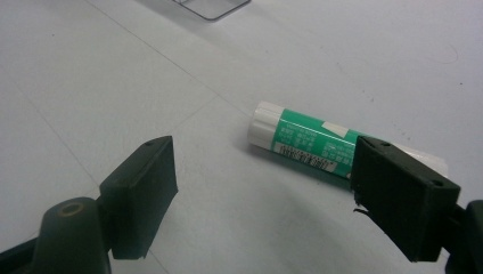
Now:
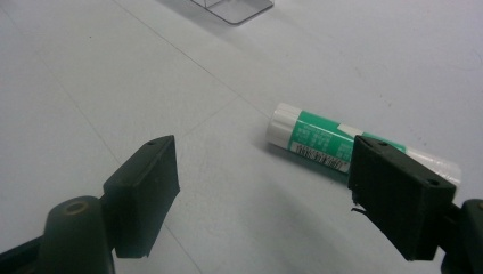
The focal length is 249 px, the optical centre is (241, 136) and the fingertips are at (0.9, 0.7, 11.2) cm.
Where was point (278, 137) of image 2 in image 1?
[260, 138]
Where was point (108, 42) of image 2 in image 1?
[74, 41]
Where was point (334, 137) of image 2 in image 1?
[319, 136]
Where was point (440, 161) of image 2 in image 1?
[426, 157]
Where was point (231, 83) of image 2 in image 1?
[209, 82]
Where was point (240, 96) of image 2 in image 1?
[219, 95]
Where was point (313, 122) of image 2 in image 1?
[297, 121]
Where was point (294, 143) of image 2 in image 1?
[277, 143]
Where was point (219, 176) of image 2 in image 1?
[199, 182]
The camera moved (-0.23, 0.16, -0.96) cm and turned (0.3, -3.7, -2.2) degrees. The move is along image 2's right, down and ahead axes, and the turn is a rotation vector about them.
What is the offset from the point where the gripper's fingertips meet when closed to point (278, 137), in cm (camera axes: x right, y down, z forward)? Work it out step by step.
Same point in image 1: (260, 138)
Lens distortion: small
Without the rotation = (260, 138) rotated by (-0.3, 3.7, 2.2) degrees = (276, 140)
Parallax in y = 140 - 137 = 3 px, too small to triangulate
Depth by eye ≈ 14.5 cm
Right of the camera = (x - centre x) · depth / focal length = (278 - 241) · 14.5 / 249 = 2.2 cm
Down from the camera = (y - centre y) · depth / focal length = (137 - 136) · 14.5 / 249 = 0.1 cm
From the fingertips = (right, down, depth) - fingertips = (2.2, 0.1, 14.5) - (0.9, 0.7, 11.2) = (1.3, -0.6, 3.3) cm
Is that point where the fingertips would close? no
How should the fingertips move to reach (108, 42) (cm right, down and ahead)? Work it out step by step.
Same point in image 1: (74, 41)
Lens distortion: small
Without the rotation = (74, 41) rotated by (-0.3, 3.7, 2.2) degrees = (100, 40)
Parallax in x = 100 - 108 = -8 px, too small to triangulate
Depth by eye ≈ 22.3 cm
Right of the camera = (x - centre x) · depth / focal length = (108 - 241) · 22.3 / 249 = -11.9 cm
Down from the camera = (y - centre y) · depth / focal length = (42 - 136) · 22.3 / 249 = -8.4 cm
From the fingertips = (right, down, depth) - fingertips = (-11.9, -8.4, 22.3) - (0.9, 0.7, 11.2) = (-12.8, -9.1, 11.1) cm
Is that point where the fingertips would close? no
